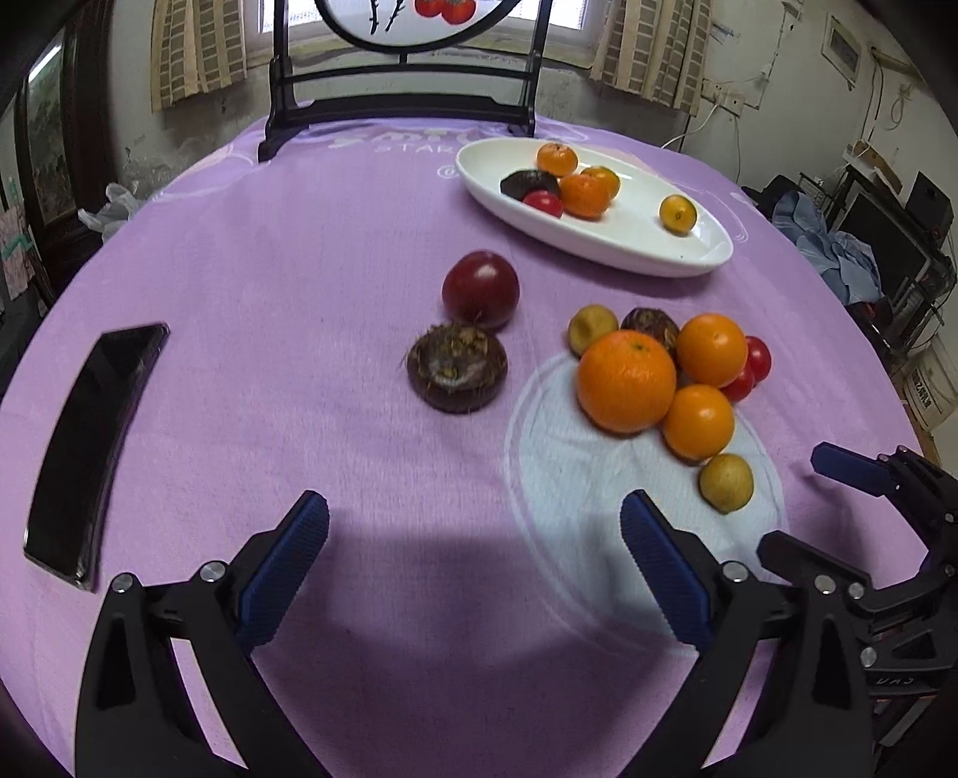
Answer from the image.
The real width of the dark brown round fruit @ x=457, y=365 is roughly 0.04 meters.
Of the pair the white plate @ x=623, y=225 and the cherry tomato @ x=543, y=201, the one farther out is the white plate.
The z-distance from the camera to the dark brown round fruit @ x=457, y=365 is 0.15 meters.
